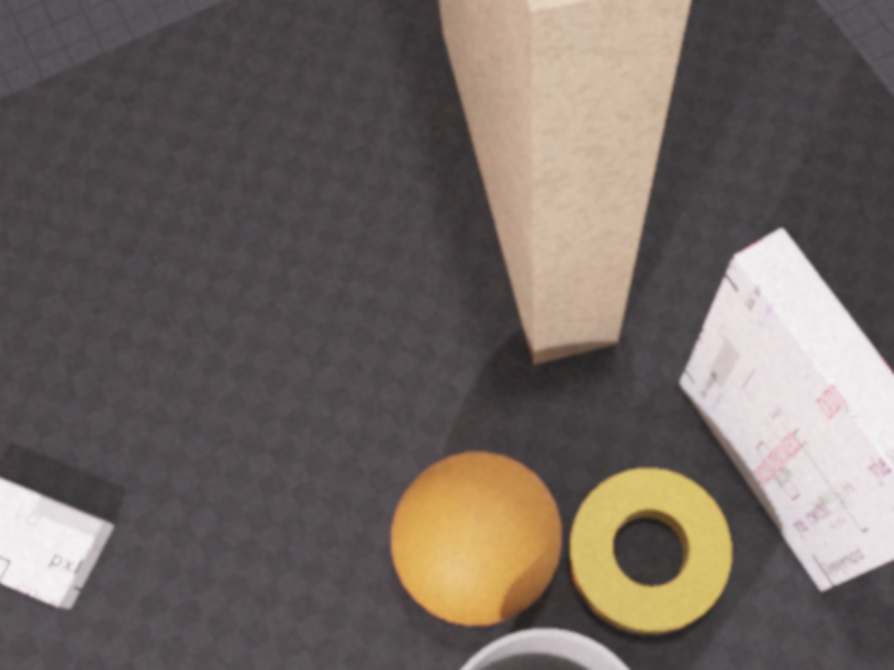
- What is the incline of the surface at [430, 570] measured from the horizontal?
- about 43°
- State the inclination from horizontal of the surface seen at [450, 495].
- about 24°
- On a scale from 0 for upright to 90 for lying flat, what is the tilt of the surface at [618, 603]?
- about 90°
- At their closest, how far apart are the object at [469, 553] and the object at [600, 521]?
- about 7 millimetres
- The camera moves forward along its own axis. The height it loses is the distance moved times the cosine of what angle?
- about 21°
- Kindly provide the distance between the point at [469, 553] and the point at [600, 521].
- about 71 millimetres
